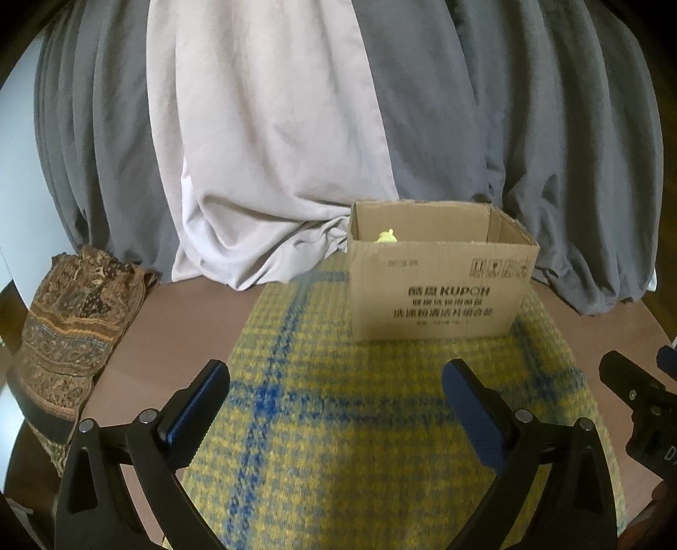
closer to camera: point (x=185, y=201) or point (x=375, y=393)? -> Point (x=375, y=393).
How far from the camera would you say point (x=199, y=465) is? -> Approximately 0.214 m.
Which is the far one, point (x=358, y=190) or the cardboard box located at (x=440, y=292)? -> Point (x=358, y=190).
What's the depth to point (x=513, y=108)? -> Approximately 0.347 m.
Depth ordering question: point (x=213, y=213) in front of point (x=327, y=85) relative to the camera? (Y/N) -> N.
